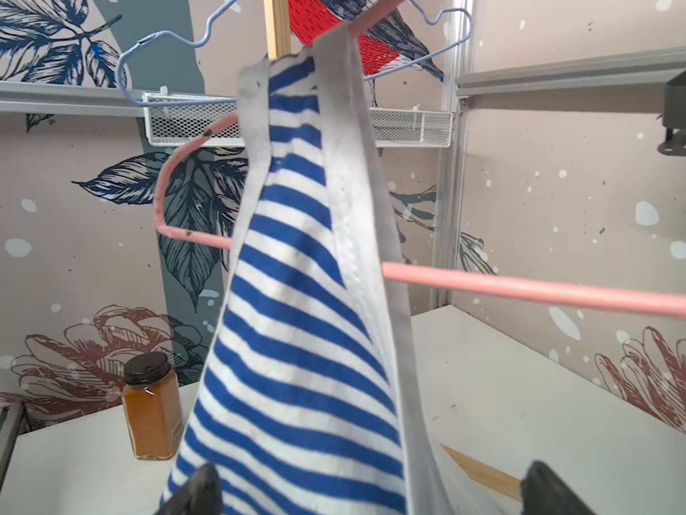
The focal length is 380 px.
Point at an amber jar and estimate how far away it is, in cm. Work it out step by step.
Position in the image: (152, 413)
Endpoints: (143, 353), (162, 460)
Span in pixels = sqrt((162 - 143)^2 + (460 - 353)^2) = 109 px
Actual span ≈ 11.3 cm
Distance from the camera = focal length * actual span / span in pixels = 380 * 11.3 / 109 = 39.4 cm
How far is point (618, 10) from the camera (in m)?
0.526
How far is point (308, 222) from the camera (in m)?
0.120
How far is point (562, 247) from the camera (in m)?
0.646
